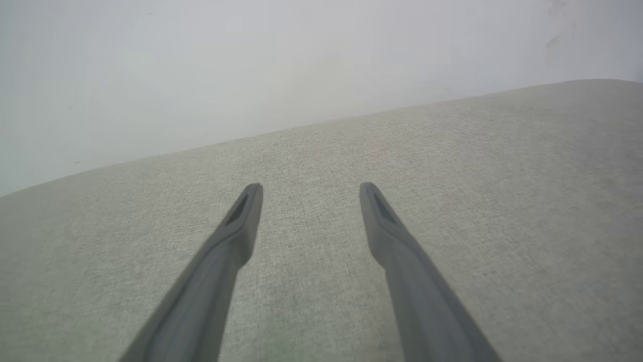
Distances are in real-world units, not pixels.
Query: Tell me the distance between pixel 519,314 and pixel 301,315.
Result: ~11.4 cm
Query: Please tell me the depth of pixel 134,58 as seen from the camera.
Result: ~42.8 cm
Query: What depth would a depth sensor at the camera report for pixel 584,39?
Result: ~58.0 cm
